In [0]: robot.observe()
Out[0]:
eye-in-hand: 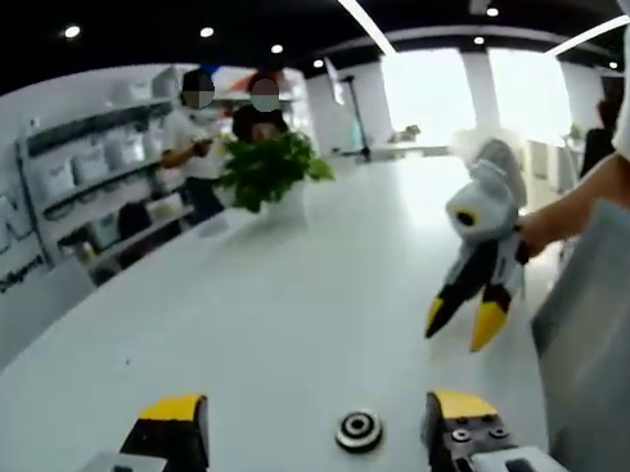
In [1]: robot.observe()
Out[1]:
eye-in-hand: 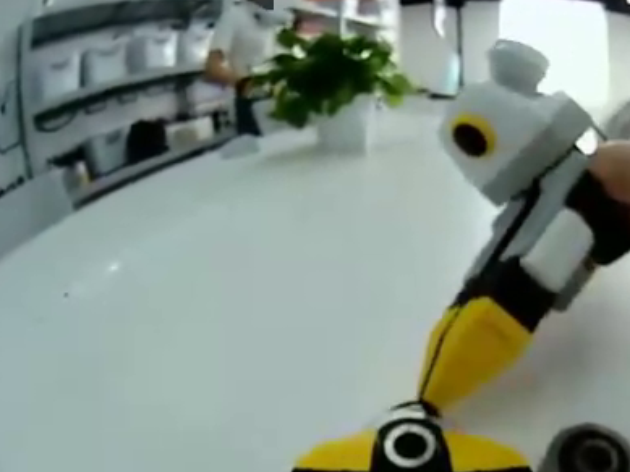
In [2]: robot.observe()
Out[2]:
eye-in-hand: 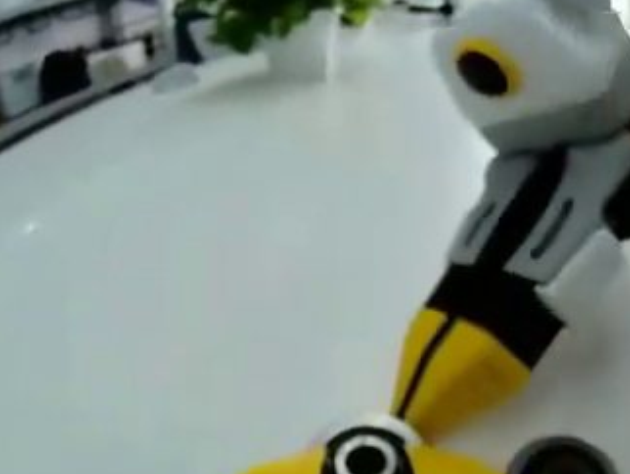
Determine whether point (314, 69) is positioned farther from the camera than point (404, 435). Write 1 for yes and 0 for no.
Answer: 1
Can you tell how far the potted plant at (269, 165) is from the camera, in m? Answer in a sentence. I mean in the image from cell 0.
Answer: The camera is 0.770 m from the potted plant at (269, 165).
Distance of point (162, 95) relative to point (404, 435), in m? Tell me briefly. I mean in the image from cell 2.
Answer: Best guess: 0.892 m.
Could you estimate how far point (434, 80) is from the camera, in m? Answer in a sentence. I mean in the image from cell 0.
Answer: It's roughly 4.324 m from the lens.
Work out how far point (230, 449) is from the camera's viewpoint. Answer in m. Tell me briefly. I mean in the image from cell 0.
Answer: Estimated at 0.200 m.
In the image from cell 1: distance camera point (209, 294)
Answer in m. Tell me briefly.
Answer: Roughly 0.275 m.
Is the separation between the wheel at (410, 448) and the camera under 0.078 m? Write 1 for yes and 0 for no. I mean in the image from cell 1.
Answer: 0
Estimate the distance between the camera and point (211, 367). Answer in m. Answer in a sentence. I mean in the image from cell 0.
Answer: I'd say 0.324 m.
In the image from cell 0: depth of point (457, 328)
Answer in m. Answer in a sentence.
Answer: It's 0.300 m away.
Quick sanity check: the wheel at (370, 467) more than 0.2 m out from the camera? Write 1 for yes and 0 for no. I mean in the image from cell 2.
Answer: 0
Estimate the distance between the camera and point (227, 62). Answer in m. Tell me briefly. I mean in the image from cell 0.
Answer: Maybe 3.261 m.
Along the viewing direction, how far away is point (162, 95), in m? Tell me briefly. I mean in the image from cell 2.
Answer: Somewhere near 0.842 m.
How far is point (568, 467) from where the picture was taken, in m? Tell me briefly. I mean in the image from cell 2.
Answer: Maybe 0.097 m.
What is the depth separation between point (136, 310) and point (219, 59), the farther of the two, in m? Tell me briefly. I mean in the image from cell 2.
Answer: 1.035 m more distance.
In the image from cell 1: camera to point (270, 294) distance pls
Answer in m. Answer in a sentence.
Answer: It's about 0.260 m away.
